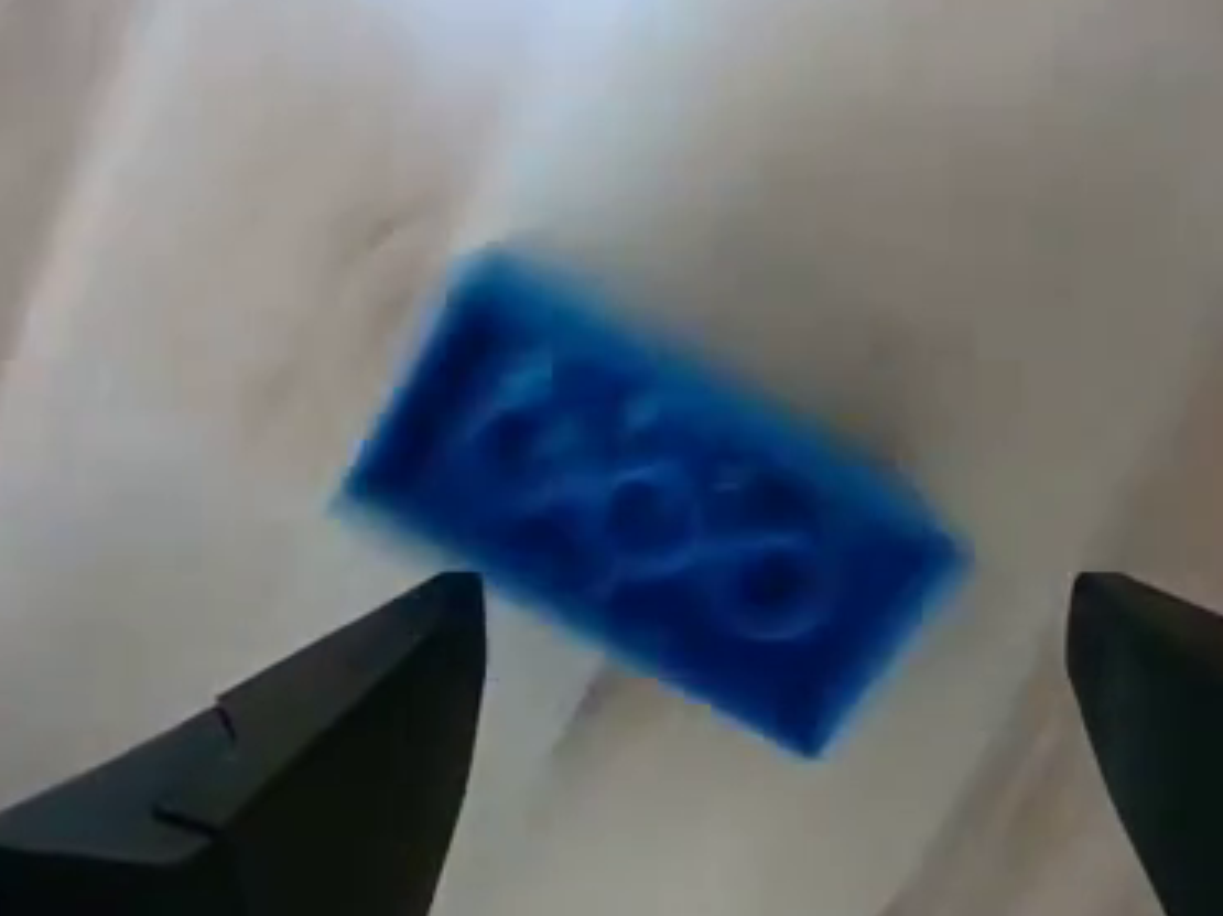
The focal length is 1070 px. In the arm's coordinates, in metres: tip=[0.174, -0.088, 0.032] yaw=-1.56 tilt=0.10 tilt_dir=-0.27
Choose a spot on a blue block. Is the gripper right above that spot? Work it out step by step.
Blue block: pixel (652, 504)
Where the gripper would land: (751, 567)
Offset right in the picture: about -0.011 m
Offset up in the picture: about 0.008 m
Picture right, in the arm's axes = (cos(yaw), sin(yaw)) = (cos(-1.56), sin(-1.56)) = (0.011, -1.000)
Picture up, in the arm's axes = (-sin(yaw), cos(yaw)) = (1.000, 0.011)
Move = offset right * picture right + offset up * picture up = -0.011 * (0.011, -1.000) + 0.008 * (1.000, 0.011) = (0.008, 0.011) m
New position = tip + move = (0.174, -0.088) + (0.008, 0.011) = (0.182, -0.077) m
Length of the move = sqrt(0.008^2 + 0.011^2) = 0.014 m
Lined up (within 0.02 m)? 0.014 < 0.02, so yes
